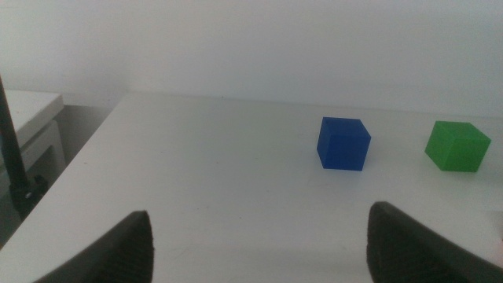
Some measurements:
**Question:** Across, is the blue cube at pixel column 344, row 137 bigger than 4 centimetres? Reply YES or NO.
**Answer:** YES

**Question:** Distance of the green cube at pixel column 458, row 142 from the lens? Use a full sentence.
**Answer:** From where the picture was taken, the green cube at pixel column 458, row 142 is about 45.4 centimetres away.

